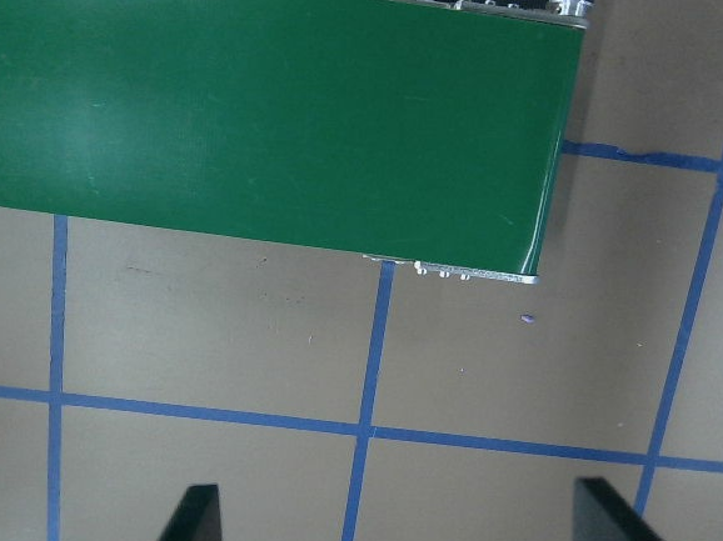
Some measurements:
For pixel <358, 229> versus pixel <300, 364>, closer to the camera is pixel <358, 229>.
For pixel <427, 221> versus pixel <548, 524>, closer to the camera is pixel <427, 221>.
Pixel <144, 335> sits 443 mm from the camera.
